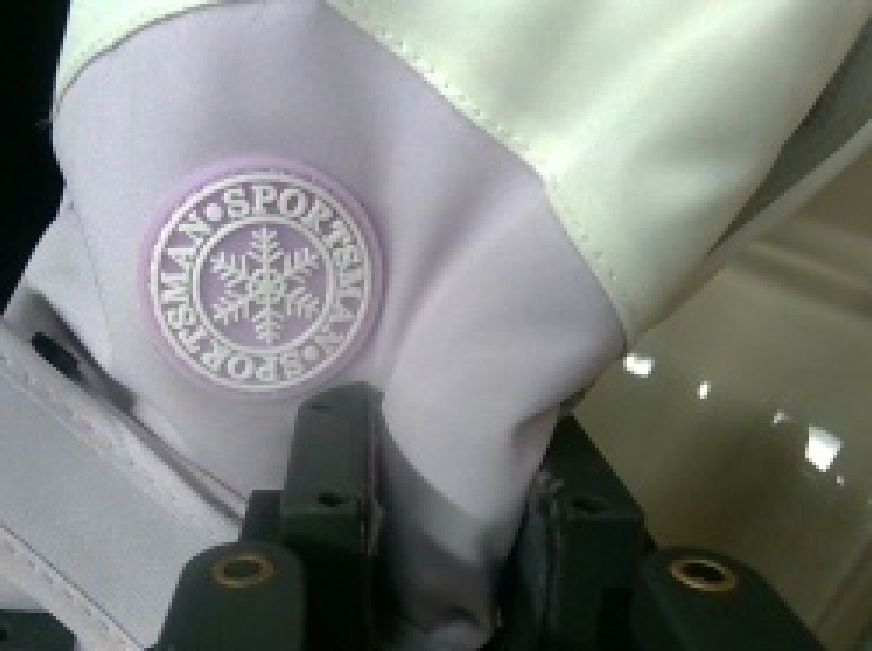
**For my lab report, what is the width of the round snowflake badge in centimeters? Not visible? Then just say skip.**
2.7 cm

